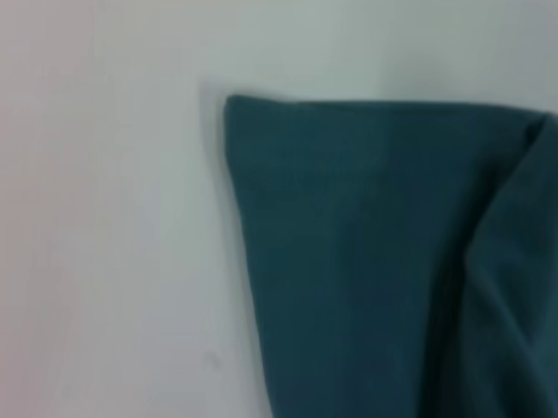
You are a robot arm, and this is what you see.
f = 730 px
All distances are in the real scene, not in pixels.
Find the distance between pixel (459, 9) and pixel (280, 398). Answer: 0.146 m
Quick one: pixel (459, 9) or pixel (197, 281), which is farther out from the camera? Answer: Pixel (459, 9)
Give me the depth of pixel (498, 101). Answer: 0.250 m
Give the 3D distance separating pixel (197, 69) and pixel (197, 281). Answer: 0.060 m
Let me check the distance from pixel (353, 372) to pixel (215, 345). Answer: 0.040 m
